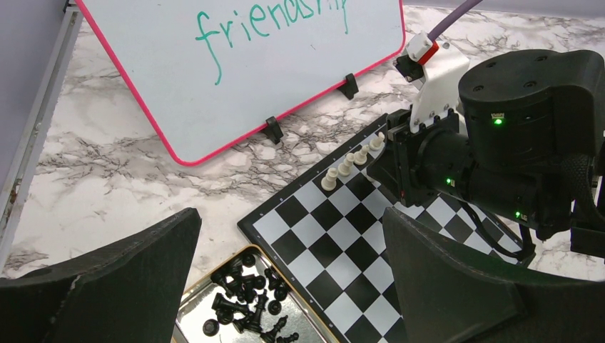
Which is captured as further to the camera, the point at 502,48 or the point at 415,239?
the point at 502,48

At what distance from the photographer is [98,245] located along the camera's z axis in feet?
1.169

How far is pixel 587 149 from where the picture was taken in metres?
0.177

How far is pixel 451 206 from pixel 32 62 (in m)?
0.639

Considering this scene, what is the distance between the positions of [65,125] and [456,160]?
479mm

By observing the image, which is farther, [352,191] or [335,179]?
[352,191]

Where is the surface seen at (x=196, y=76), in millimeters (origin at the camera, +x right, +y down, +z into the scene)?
(-127, -116, 360)

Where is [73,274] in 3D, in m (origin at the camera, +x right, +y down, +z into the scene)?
(-0.054, 0.023, 0.071)

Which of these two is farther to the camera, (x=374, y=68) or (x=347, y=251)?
(x=374, y=68)

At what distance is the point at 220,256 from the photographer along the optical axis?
0.371m

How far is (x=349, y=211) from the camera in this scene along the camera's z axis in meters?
0.399

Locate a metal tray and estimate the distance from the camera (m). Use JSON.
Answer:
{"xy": [194, 313], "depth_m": 0.336}

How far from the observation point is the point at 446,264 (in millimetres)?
83

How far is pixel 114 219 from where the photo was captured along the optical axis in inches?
14.63

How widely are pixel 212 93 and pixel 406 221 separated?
1.052ft

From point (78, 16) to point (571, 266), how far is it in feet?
2.803

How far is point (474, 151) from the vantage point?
0.219m

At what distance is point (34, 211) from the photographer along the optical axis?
1.190 ft
